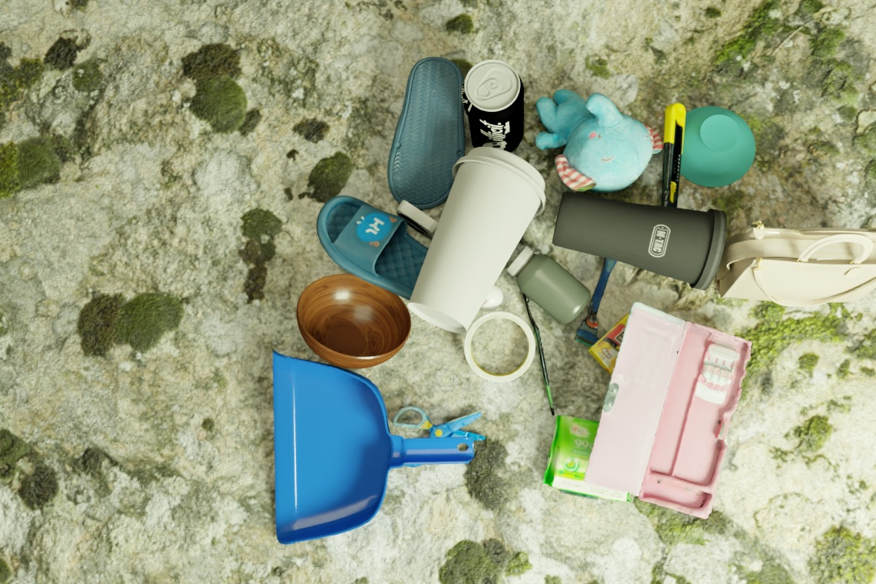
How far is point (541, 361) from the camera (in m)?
0.990
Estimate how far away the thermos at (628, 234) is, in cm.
97.0
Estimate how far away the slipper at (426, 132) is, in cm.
104.3
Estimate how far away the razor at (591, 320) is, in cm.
100.5
